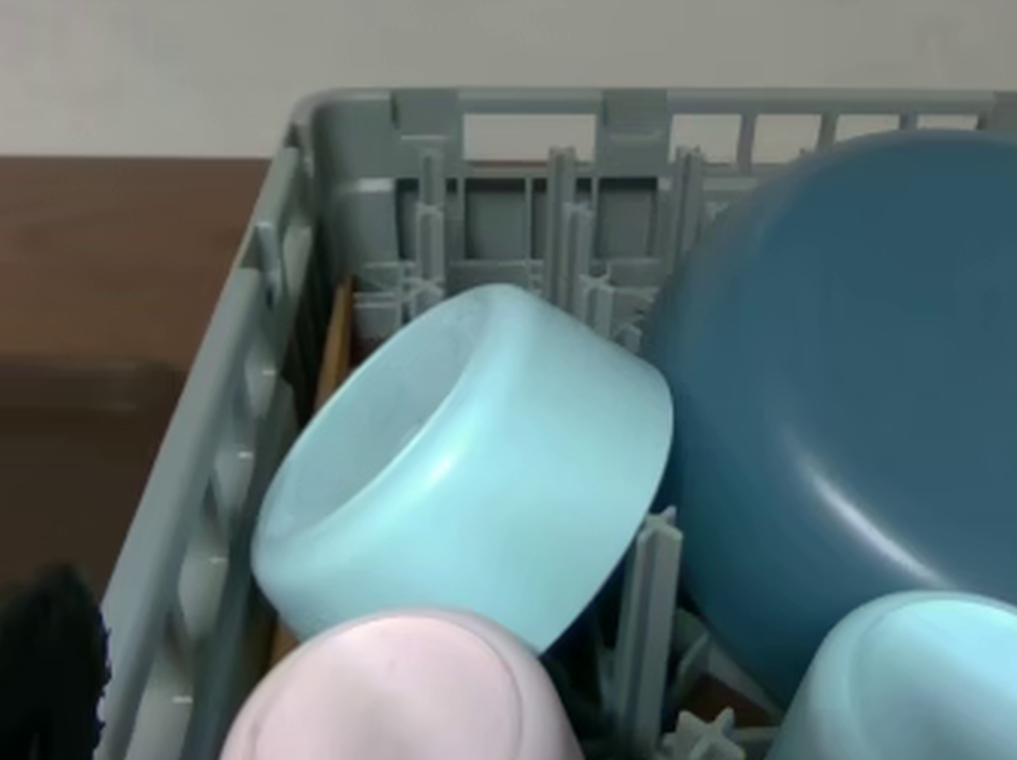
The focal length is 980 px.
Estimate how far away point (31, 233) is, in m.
0.513
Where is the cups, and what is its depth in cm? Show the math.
Location: (411, 725)
Endpoints: (236, 720), (568, 720)
Span in the image = 568 - 236 = 332 px
Physical span: about 5.5 cm
Depth = focal length * physical span / span in the image = 980 * 5.5 / 332 = 16.2 cm
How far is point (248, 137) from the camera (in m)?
0.609
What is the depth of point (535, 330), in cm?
23.3
